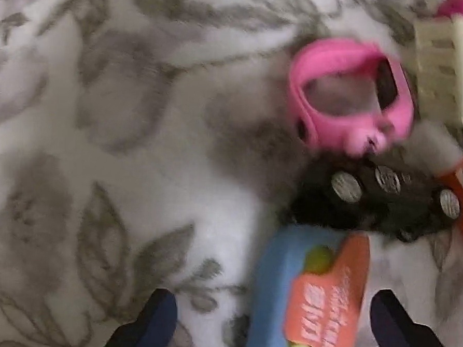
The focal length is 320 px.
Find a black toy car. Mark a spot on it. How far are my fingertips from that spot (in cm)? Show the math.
Where the fingertips would meet: pixel (270, 293), depth ≈ 13.1 cm
Black toy car: pixel (342, 192), depth ≈ 10.2 cm
Ahead = object depth − fingertip depth = 10.2 − 13.1 = -2.9 cm
Right of the fingertips ≈ 2.4 cm
Down from the fingertips ≈ -4.1 cm
Total distance = √(ahead² + right² + down²) = √((-2.9)² + 2.4² + (-4.1)²) = 5.6 cm
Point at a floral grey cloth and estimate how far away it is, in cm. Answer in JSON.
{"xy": [74, 131], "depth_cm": 12.0}
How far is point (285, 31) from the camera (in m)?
0.137
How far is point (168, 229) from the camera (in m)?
0.124
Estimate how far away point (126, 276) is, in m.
0.120
